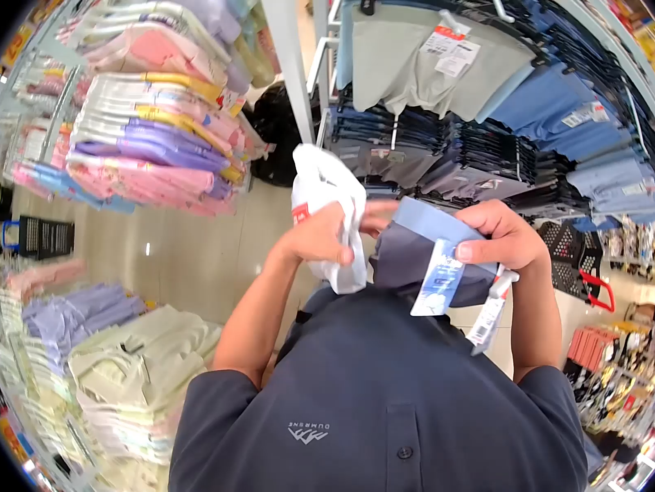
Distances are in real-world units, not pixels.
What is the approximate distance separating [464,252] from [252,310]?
0.911 ft

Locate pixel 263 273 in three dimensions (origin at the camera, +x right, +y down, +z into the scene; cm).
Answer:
(-9.0, 3.8, 34.4)

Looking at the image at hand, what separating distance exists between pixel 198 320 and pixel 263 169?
840mm

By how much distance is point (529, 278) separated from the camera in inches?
9.04

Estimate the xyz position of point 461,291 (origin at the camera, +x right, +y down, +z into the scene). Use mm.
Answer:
(148, 52, 250)

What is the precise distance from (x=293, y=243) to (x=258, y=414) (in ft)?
0.69

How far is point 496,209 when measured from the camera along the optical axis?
203mm

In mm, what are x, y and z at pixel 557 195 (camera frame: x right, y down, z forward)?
(779, -171, 574)

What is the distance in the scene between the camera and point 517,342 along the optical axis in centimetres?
28.5

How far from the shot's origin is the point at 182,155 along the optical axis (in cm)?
47.1

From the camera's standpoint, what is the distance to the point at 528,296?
238 mm

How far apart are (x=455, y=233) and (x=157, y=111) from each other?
1.881 feet

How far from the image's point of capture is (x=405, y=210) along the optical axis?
0.24 metres

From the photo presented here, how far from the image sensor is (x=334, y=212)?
0.32 metres

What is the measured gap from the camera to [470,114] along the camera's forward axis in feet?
1.38

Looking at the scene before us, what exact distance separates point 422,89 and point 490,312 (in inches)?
15.36

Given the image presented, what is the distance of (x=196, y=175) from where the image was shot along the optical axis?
0.51 metres

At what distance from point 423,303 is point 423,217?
0.08 meters
